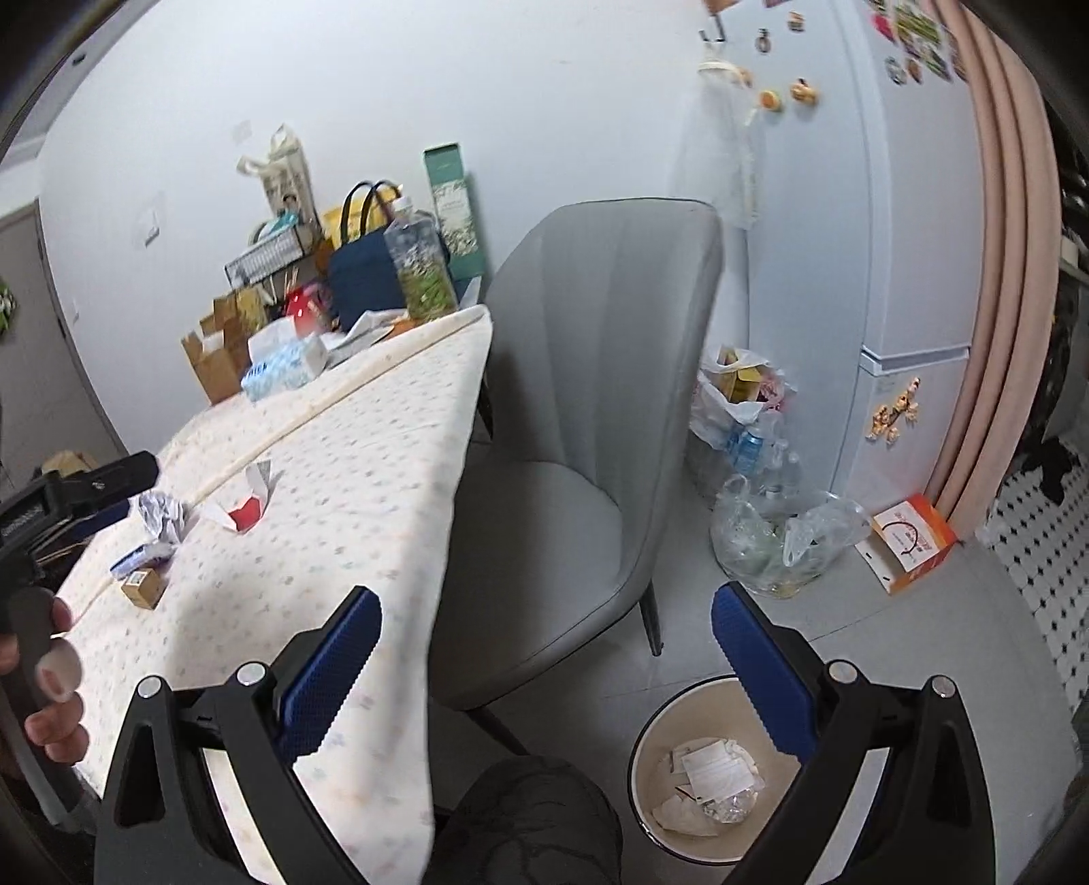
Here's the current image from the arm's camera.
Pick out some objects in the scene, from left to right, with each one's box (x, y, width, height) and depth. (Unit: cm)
- small cardboard box: [182, 295, 68, 110], 65.3 cm
- crumpled paper: [201, 460, 70, 74], 31.6 cm
- dark blue handbag: [327, 180, 78, 152], 67.7 cm
- clear plastic bottle: [384, 197, 73, 125], 58.5 cm
- green box: [424, 144, 61, 136], 77.4 cm
- gray chair: [429, 199, 294, 553], 58.8 cm
- clear plastic bag: [711, 476, 160, 122], 83.9 cm
- small cardboard box: [715, 347, 48, 57], 104.9 cm
- clear plastic bottle: [734, 424, 30, 53], 91.3 cm
- clear plastic bottle: [753, 438, 36, 60], 96.4 cm
- clear plastic bottle: [781, 451, 21, 47], 97.1 cm

